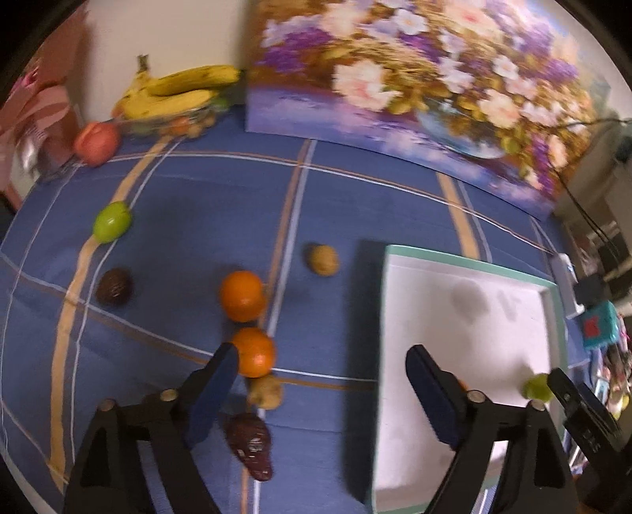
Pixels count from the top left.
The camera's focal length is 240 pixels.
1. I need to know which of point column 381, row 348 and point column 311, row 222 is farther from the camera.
Point column 311, row 222
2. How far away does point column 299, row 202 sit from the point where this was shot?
24.5 cm
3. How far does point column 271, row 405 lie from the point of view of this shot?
15.4 cm
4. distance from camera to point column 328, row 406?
17.2 cm
